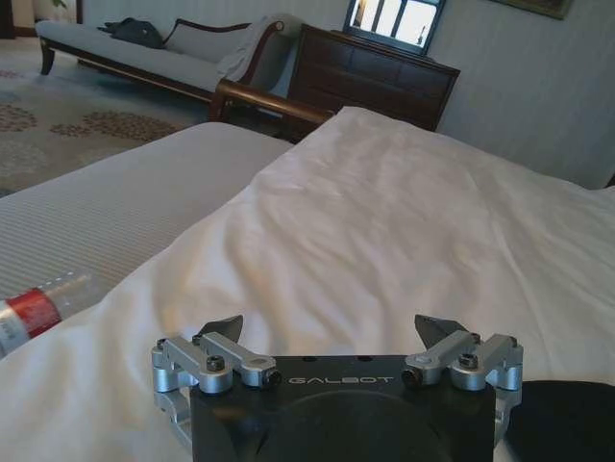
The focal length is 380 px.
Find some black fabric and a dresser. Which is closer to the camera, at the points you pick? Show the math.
Black fabric: at (133, 31), depth ≈ 305.3 cm
Dresser: at (342, 69), depth ≈ 274.4 cm
Comparison: 274.4 < 305.3
Answer: dresser
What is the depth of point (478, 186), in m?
0.86
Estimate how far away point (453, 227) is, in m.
0.62
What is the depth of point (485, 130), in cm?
315.1
